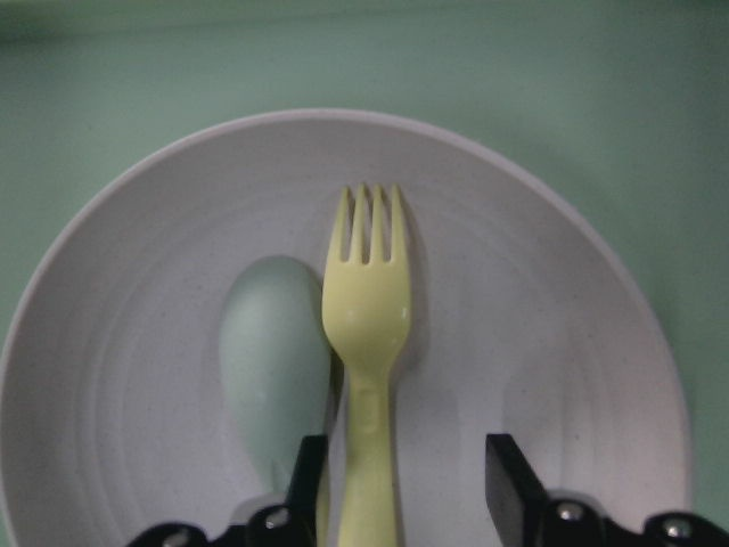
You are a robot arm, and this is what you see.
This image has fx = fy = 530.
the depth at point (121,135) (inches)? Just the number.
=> 6.8
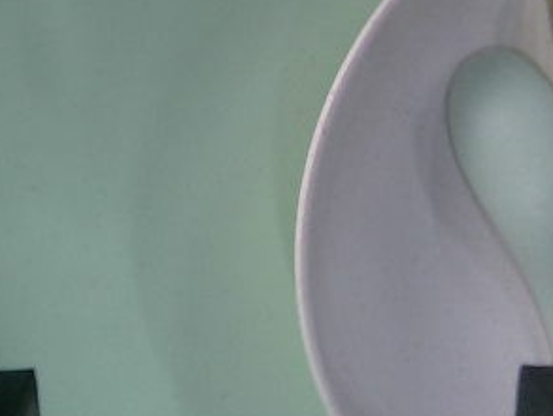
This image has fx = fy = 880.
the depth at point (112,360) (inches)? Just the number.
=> 9.2
